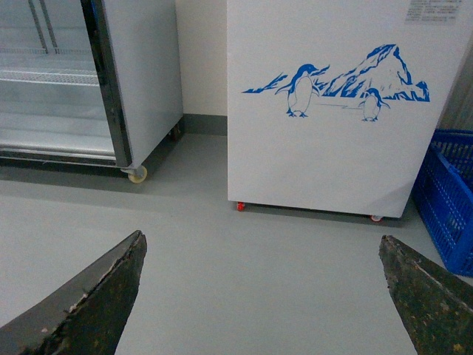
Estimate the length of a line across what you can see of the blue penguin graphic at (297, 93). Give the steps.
Physical size ≈ 12.4 cm
Opposite edges: (286, 113), (314, 65)
Apparent size = √((314 − 286)² + (113 − 65)²) = 56 px
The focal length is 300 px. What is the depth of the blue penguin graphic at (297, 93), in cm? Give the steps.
Distance from the camera = focal length × physical size / apparent size = 300 × 12.4 / 56 = 66.4 cm
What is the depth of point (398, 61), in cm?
62.6
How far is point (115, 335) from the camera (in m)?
0.082
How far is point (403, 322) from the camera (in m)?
0.088
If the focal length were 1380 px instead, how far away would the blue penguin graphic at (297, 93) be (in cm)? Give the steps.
Distance from the camera = focal length × physical size / apparent size = 1380 × 12.4 / 56 = 305.6 cm
